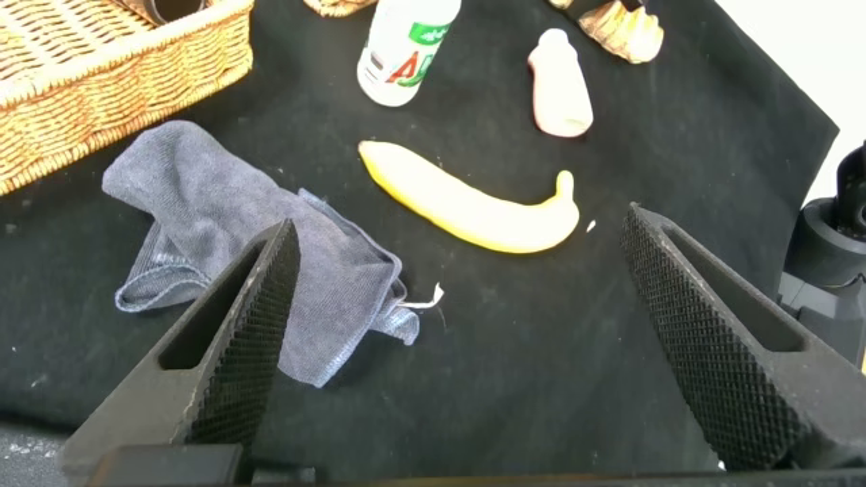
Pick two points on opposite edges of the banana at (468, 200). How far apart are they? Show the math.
Real size: about 15.7 cm
Edge pixels: (382, 187), (577, 218)
Size in the image = sqrt((577 - 382)^2 + (218 - 187)^2) = 197 px
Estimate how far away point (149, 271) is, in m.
0.242
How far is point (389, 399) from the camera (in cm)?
26.9
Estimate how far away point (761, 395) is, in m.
0.072
